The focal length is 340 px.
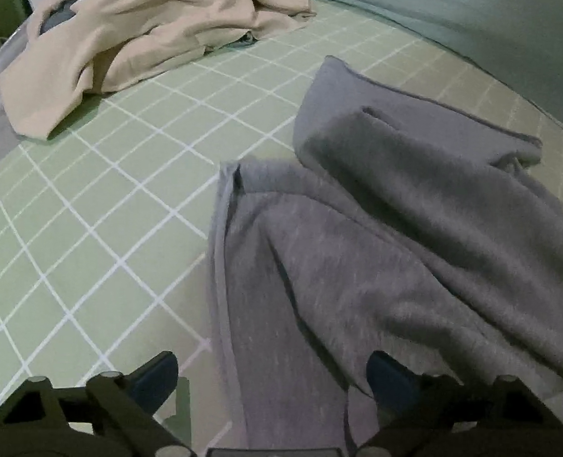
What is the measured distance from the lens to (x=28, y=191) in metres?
0.223

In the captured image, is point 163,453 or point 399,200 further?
point 399,200

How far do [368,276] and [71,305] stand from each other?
0.174 metres

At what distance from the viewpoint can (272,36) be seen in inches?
13.65

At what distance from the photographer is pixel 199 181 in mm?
223

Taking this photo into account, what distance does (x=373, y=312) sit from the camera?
0.543 ft

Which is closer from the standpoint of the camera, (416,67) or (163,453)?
(163,453)

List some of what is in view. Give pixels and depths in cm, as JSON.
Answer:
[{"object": "grey sweatshirt", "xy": [433, 237], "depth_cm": 18.5}, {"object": "green checked bed sheet", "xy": [92, 228], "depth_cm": 20.3}, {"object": "beige garment", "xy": [146, 23], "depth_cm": 28.2}]

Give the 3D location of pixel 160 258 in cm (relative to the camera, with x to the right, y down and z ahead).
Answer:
(-7.1, 1.7, 19.1)

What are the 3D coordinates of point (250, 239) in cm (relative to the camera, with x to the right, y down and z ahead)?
(-1.8, 0.6, 19.5)

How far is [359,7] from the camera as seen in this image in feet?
1.357

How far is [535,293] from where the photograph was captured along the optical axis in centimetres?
17.0

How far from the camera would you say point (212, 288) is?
181 mm

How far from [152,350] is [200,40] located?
29.3cm

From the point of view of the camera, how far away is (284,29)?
0.357m

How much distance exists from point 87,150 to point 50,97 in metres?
0.086

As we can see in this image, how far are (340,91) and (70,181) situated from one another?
9.31 inches

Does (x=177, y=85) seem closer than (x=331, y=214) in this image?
No
